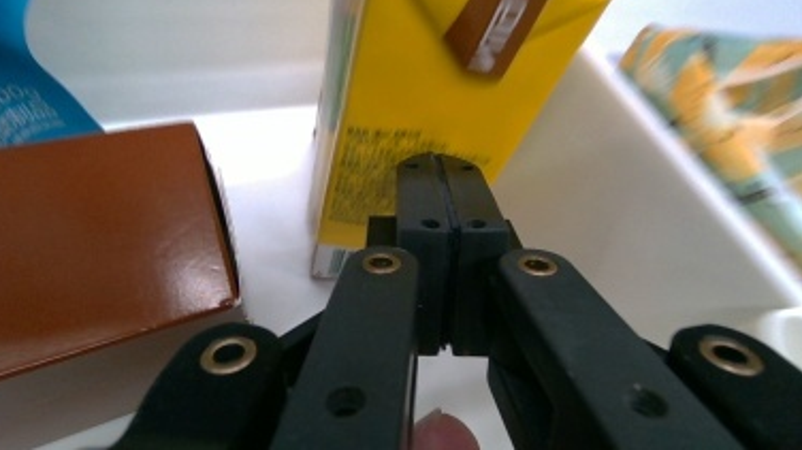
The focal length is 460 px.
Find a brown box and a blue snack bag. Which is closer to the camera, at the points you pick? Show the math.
Brown box: at (92, 271), depth: about 8.5 cm
Blue snack bag: at (15, 107), depth: about 12.9 cm
Compare the depths: 8.5 < 12.9
Answer: brown box
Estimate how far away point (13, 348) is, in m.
0.076
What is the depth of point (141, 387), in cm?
10.3
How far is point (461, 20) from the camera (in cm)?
8.5
